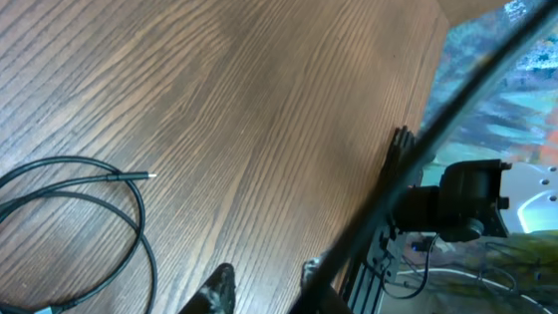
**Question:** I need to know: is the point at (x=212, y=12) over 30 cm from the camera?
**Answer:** yes

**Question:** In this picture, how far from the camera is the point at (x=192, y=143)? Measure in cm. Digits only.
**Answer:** 32.3

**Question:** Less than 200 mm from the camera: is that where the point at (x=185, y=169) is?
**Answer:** no

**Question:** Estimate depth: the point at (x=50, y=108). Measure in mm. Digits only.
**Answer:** 251

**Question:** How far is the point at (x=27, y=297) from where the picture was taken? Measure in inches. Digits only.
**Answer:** 8.8

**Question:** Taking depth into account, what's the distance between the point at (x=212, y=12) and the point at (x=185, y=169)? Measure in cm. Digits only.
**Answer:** 18.2

